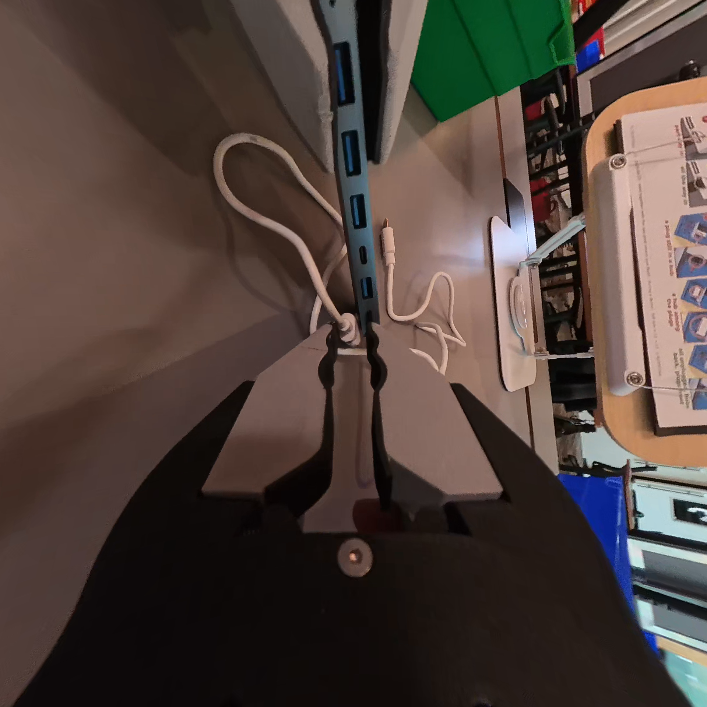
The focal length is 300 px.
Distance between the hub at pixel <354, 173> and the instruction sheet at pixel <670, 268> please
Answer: 322 millimetres
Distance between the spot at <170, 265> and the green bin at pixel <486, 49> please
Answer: 272 millimetres
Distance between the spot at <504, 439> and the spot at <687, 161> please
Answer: 369 millimetres
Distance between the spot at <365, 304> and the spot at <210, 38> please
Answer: 129 millimetres
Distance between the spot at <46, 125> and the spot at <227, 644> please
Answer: 137 millimetres
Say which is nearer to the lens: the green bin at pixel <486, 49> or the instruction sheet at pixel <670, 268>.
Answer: The green bin
